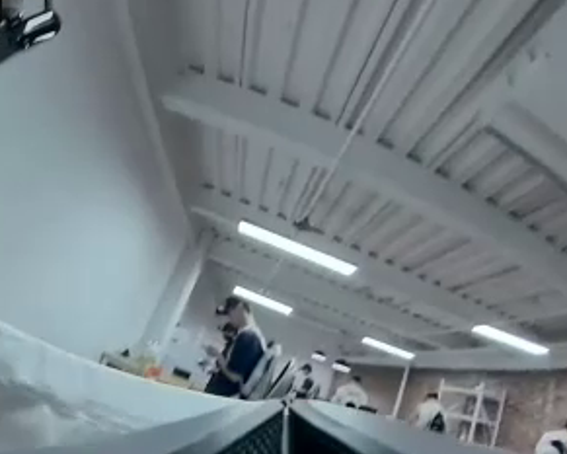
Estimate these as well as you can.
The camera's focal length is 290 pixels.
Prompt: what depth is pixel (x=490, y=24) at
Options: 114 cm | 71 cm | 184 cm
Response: 114 cm

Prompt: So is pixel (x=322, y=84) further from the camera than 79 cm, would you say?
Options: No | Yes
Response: Yes

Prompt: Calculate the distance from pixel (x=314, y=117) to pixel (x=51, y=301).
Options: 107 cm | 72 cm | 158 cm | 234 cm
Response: 234 cm

